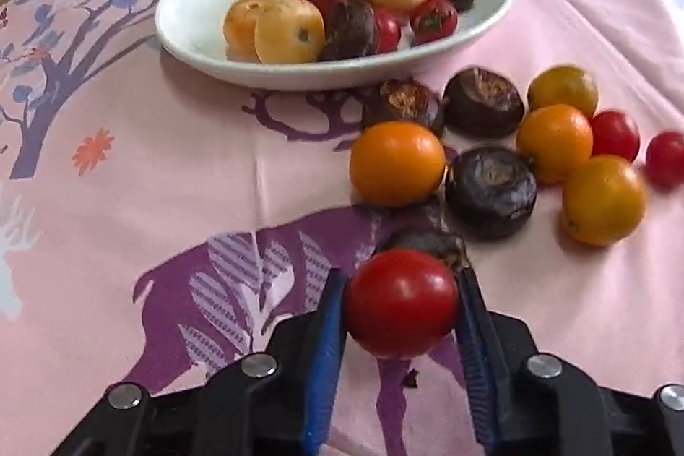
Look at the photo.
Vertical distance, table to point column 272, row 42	3.3 centimetres
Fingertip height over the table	3.6 centimetres
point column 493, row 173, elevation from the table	1.8 centimetres
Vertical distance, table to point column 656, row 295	0.0 centimetres
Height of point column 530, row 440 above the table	7.7 centimetres
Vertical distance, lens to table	15.8 centimetres
